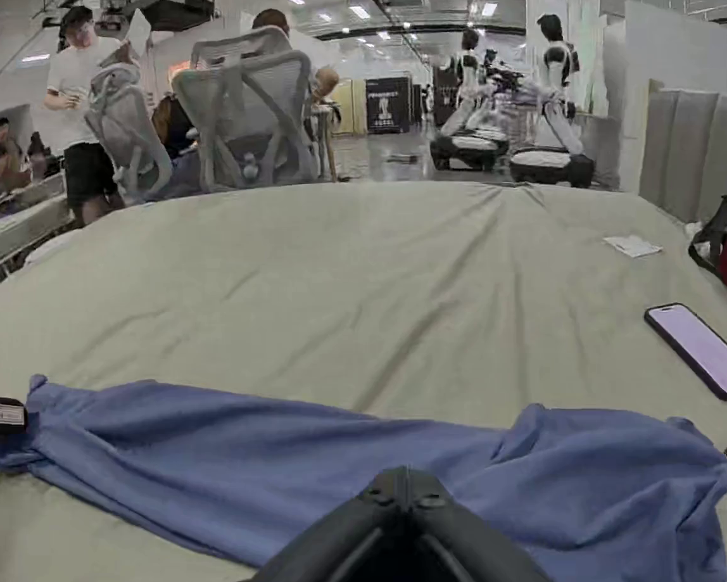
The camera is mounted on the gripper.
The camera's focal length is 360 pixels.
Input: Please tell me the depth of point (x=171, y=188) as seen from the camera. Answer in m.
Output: 1.696 metres.
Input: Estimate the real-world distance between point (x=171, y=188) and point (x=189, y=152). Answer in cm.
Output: 20.3 centimetres.
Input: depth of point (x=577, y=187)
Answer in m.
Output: 2.440 metres.
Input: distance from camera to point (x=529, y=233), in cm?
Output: 60.2 centimetres.
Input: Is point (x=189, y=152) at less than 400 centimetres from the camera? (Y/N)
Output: Y.
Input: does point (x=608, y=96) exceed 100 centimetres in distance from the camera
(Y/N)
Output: Y.
